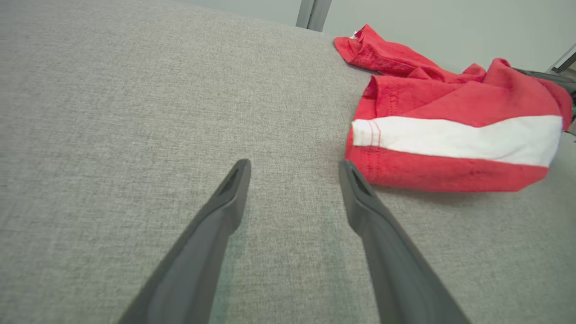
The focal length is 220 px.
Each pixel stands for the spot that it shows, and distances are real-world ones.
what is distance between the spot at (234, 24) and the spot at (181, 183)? 0.219 meters
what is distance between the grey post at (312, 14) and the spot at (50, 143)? 0.620 meters
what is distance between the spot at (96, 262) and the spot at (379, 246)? 0.114 meters
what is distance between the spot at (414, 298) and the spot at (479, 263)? 0.127 meters
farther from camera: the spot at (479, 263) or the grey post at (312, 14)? the grey post at (312, 14)
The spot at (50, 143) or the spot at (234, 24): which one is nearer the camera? the spot at (50, 143)
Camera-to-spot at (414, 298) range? 0.051 meters
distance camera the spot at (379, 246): 0.065 meters
